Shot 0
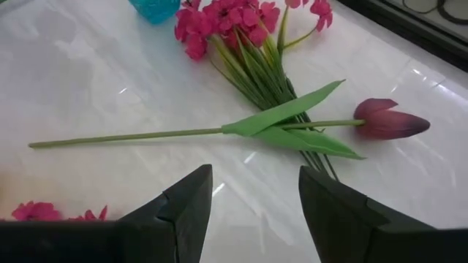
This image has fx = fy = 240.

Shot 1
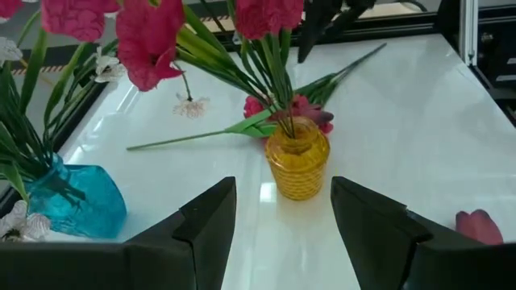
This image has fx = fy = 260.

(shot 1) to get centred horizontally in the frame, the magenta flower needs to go right.
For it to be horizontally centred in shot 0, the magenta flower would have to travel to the left.
